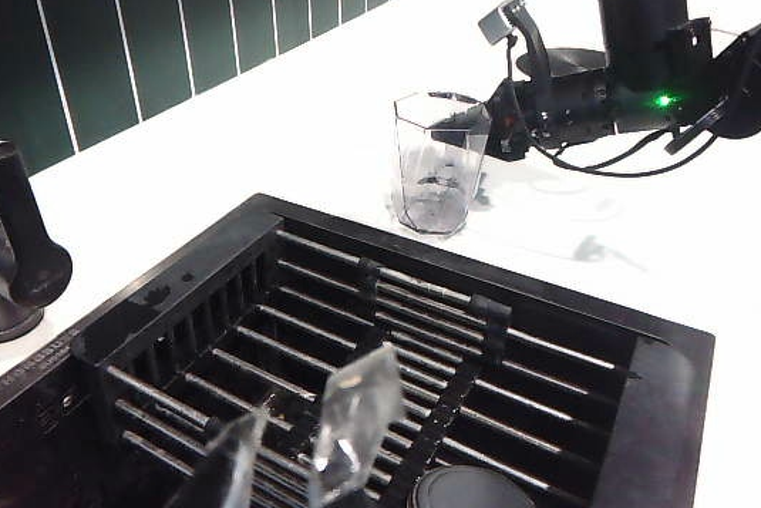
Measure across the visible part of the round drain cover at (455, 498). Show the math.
True size ≈ 7.3 cm
Opposite edges: (411, 498), (528, 498)
Size in the image = 528 - 411 = 117 px
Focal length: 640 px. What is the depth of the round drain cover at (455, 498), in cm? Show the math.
Depth = focal length * true size / size in the image = 640 * 7.3 / 117 = 39.9 cm
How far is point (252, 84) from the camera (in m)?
0.753
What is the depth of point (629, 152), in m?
0.551
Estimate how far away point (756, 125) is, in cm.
45.1
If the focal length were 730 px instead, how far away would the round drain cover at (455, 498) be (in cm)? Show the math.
Depth = focal length * true size / size in the image = 730 * 7.3 / 117 = 45.5 cm
